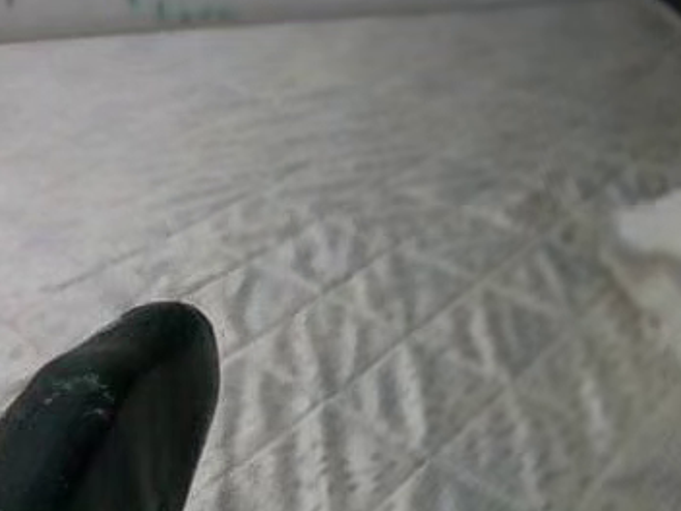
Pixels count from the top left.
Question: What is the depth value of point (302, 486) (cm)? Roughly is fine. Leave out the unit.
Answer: 52

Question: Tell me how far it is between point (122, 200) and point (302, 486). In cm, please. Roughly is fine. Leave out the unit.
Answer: 44

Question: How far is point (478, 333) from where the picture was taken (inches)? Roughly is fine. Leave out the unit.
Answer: 25

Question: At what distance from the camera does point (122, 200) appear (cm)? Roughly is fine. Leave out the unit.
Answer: 85

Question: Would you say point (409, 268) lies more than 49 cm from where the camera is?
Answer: yes

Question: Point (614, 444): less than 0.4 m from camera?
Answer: no

